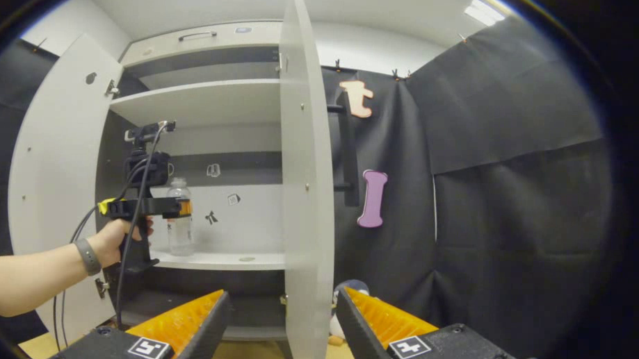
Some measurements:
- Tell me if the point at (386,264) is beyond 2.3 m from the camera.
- Nope.
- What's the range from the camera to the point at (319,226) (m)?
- Somewhere near 0.19 m.
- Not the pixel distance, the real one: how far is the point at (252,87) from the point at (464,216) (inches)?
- Best guess: 39 in.
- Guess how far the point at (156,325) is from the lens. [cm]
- About 6 cm from the camera.
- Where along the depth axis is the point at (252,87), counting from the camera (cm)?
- Roughly 47 cm from the viewpoint.
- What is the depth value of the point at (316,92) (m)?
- I'd estimate 0.21 m.
